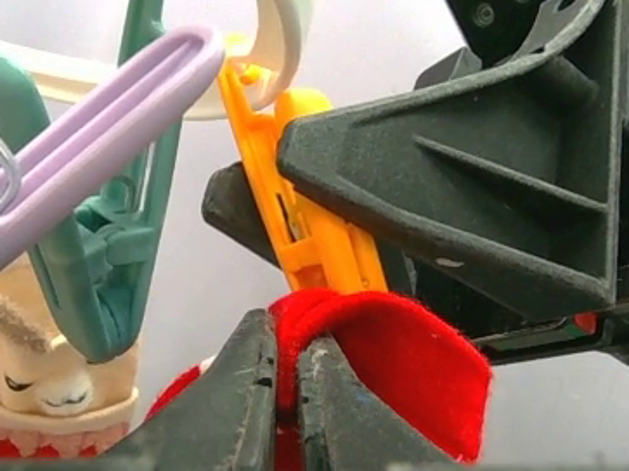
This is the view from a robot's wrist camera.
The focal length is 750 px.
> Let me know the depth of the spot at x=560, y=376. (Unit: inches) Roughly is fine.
26 inches.
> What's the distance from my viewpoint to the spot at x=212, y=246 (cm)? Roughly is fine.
66 centimetres.
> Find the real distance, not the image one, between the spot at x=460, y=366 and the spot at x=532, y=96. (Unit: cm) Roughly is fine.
9 centimetres.
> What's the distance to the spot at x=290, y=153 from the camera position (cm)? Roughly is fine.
15 centimetres.
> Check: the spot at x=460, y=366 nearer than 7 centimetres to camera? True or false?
False.
